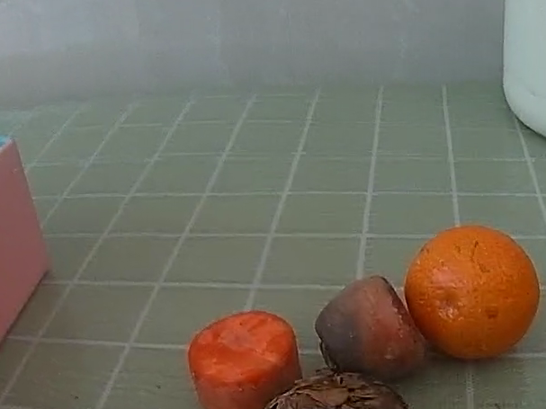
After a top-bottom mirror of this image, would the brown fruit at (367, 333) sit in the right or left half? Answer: right
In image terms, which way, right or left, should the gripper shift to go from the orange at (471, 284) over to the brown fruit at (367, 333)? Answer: left
